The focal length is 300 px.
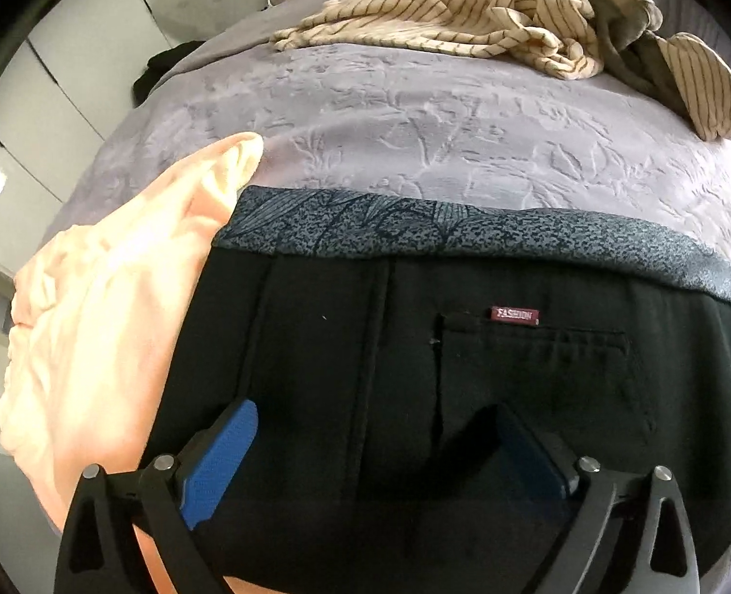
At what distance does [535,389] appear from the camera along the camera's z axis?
0.11 metres

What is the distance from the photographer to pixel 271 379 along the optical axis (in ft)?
0.42

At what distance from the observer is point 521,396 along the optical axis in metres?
0.11

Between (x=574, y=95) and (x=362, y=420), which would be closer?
(x=362, y=420)

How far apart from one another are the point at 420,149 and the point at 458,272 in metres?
0.10

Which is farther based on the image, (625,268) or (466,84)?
(466,84)

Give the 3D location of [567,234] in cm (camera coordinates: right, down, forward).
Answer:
(10.7, -3.5, 13.1)

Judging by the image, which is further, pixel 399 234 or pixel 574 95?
pixel 574 95

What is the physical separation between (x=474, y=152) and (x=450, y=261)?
97 millimetres

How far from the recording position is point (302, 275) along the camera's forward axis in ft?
0.48

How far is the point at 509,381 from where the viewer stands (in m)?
0.11

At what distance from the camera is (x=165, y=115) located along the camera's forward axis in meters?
0.31

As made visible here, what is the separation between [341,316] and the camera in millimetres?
136

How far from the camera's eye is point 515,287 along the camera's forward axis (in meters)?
0.13

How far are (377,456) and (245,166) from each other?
0.19 m

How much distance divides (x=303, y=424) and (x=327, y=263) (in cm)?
7.7

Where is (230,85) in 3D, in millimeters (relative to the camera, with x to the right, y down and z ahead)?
(-181, -283, 295)

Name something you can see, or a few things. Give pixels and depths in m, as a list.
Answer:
- pants (470, 372): 0.118 m
- bed (421, 129): 0.189 m
